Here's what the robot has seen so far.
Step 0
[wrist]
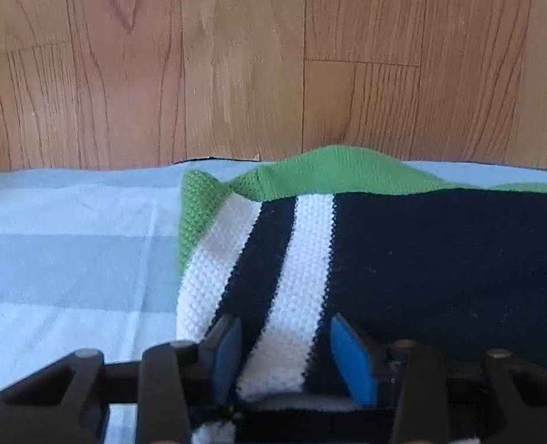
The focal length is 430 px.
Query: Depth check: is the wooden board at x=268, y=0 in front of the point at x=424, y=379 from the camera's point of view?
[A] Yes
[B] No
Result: B
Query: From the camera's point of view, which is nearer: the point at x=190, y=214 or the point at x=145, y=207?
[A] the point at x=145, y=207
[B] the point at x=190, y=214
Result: B
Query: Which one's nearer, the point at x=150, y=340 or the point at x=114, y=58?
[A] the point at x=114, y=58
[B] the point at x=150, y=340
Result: B
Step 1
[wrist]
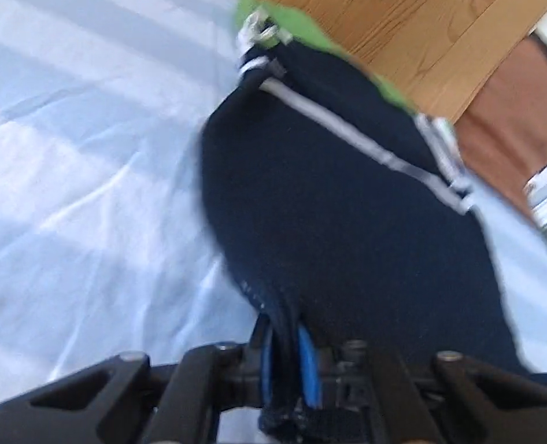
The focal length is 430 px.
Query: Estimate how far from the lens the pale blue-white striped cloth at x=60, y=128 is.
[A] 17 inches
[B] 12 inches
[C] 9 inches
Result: C
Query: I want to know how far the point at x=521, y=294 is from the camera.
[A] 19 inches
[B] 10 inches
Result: A
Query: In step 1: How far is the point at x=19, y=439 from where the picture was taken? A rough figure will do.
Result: 2 inches
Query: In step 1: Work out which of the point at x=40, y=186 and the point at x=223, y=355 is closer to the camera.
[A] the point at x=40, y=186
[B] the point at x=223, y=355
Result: B
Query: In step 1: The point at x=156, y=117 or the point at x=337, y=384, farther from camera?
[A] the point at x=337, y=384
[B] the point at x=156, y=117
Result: B
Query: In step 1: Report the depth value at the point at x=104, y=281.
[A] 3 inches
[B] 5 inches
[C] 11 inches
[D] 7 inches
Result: D
